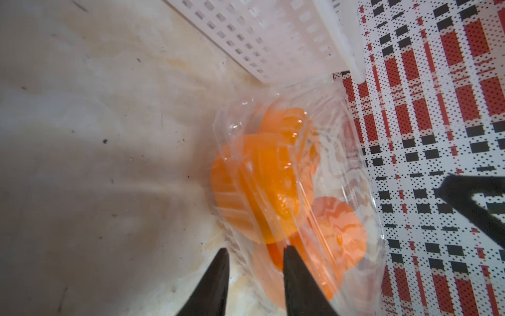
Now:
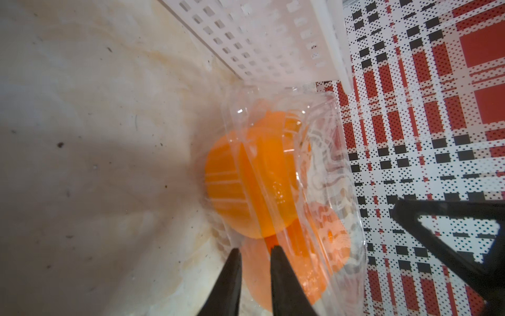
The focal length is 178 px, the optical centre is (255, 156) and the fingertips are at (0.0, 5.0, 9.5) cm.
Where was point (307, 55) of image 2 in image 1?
[316, 49]
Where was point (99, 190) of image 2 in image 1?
[135, 178]
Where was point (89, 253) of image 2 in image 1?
[129, 230]
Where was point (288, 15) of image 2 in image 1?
[293, 12]
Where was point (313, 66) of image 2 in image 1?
[323, 59]
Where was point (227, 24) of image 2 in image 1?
[237, 27]
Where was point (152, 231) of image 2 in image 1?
[178, 215]
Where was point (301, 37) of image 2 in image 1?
[307, 31]
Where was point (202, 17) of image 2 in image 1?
[215, 23]
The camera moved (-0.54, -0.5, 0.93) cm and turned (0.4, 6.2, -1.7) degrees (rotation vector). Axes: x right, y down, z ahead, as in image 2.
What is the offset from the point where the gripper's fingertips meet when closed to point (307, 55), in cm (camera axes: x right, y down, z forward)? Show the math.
Match in image 1: (316, 49)
Lens distortion: small
Without the rotation = (316, 49) rotated by (-0.4, -6.2, 1.7) degrees = (298, 55)
Parallax in x = 298 - 307 = -9 px, too small to triangulate
Depth by eye ≈ 13.7 cm
Right of the camera ≈ 4.1 cm
Down from the camera ≈ -7.2 cm
Offset = (right, down, depth) - fingertips = (4.1, -7.2, 13.7) - (0.0, 5.0, 9.5) = (4.1, -12.2, 4.2) cm
Is that point where the fingertips would close? no
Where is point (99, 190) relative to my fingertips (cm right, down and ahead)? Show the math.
Match in image 1: (135, 178)
Lens distortion: small
Without the rotation = (135, 178) rotated by (-0.4, -6.2, 1.7) degrees = (104, 177)
Parallax in y = 177 - 190 = -13 px
Pixels from centre = 177 - 156 = 21 px
Depth = (focal length · move down - pixels from centre · move ahead) / parallax = (178 · (-0.5) - 21 · 0.93) / (-13) = (-89 - 19.53) / (-13) = -108.53 / (-13) = 8.3 cm
Right of the camera = (x - centre x) · depth / focal length = (99 - 255) · 8.3 / 178 = -7.3 cm
Down from the camera = (y - centre y) · depth / focal length = (190 - 156) · 8.3 / 178 = 1.6 cm
Offset = (right, down, depth) - fingertips = (-7.3, 1.6, 8.3) - (0.0, 5.0, 9.5) = (-7.3, -3.4, -1.2) cm
Is that point where the fingertips would close? no
